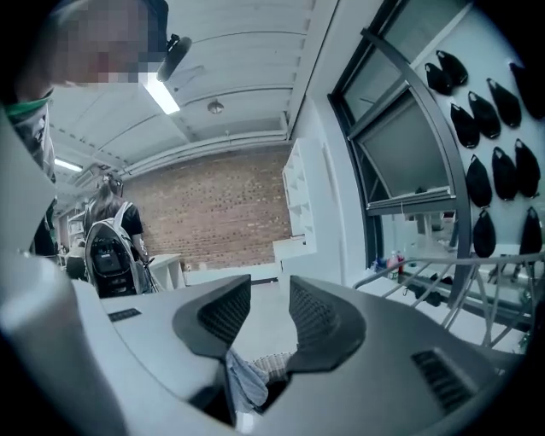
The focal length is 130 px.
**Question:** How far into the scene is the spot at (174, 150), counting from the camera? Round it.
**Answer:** approximately 71 in

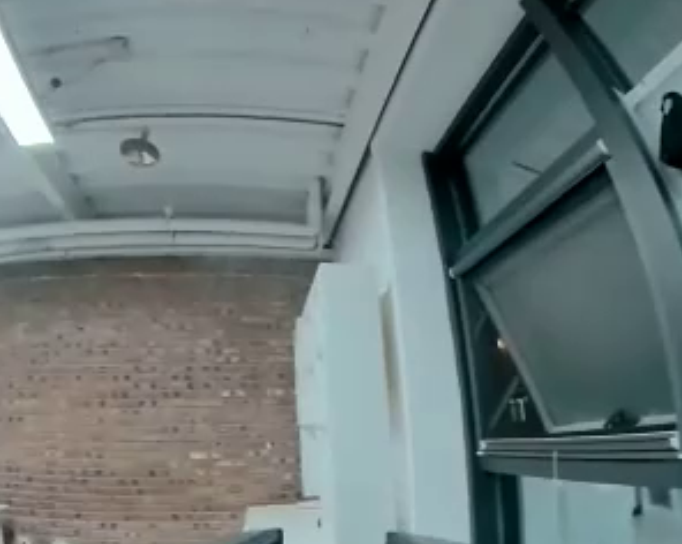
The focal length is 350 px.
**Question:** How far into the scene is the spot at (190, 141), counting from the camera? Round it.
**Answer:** approximately 84 in

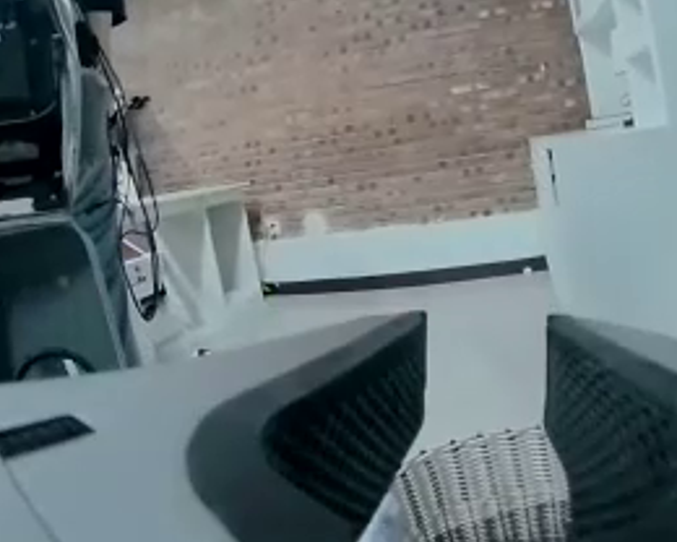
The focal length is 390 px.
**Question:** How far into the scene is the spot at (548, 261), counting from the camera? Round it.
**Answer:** approximately 75 in

